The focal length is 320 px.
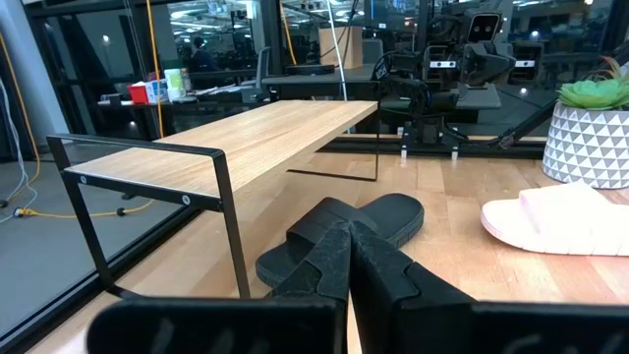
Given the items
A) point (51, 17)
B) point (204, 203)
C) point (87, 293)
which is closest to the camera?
point (204, 203)

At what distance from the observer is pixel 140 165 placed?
305 mm

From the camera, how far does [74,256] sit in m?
1.932

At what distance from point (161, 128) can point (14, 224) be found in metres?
1.308

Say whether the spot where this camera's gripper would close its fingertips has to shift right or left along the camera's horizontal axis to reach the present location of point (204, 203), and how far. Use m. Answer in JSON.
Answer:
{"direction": "left", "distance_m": 0.091}

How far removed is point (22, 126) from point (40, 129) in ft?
0.508

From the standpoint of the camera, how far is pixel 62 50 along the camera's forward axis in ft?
11.018

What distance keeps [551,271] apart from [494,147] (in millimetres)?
395

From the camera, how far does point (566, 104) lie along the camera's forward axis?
0.522 metres

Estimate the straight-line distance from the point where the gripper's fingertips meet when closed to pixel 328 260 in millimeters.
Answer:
36

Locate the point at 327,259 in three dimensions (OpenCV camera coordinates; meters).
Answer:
(0.002, 0.019, 0.075)

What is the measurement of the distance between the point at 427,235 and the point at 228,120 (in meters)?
0.328

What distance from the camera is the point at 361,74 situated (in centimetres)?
109.0

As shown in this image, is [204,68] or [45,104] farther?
[45,104]

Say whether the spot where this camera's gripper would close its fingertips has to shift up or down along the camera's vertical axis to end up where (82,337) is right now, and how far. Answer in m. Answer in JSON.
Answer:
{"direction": "down", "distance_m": 0.133}

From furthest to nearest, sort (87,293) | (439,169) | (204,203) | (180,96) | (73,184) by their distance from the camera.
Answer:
1. (180,96)
2. (439,169)
3. (87,293)
4. (73,184)
5. (204,203)

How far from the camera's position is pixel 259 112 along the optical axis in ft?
1.698

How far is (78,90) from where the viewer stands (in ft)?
11.458

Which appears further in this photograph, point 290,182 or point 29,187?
point 29,187

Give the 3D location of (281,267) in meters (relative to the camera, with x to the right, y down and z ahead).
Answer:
(-0.039, 0.094, 0.343)

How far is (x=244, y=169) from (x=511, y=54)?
1.510ft

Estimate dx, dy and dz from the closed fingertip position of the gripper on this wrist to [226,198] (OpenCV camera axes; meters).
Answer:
(-0.073, -0.007, 0.113)

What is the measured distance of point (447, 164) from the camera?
2.179ft

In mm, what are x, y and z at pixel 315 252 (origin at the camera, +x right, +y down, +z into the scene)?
(0, 18, 79)

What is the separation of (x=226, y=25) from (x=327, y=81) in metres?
2.104

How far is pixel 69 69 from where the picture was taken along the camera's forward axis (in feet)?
11.212

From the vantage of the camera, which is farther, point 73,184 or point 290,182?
point 290,182
